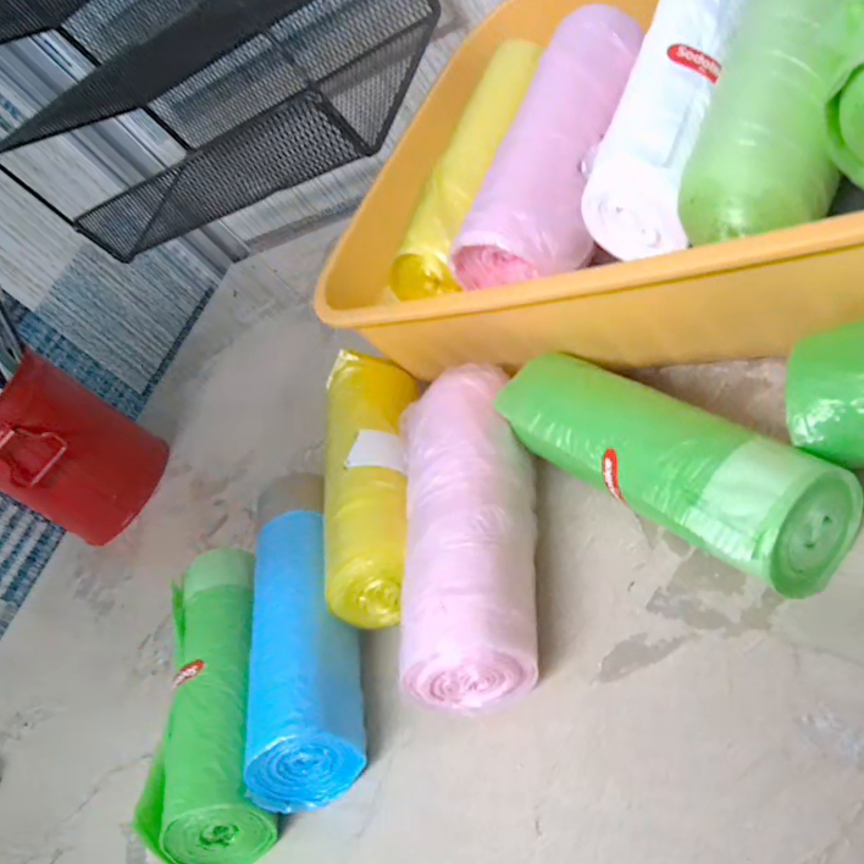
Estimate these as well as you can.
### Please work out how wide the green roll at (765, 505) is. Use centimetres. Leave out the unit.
3.9

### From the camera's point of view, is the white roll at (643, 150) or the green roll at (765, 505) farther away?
white roll

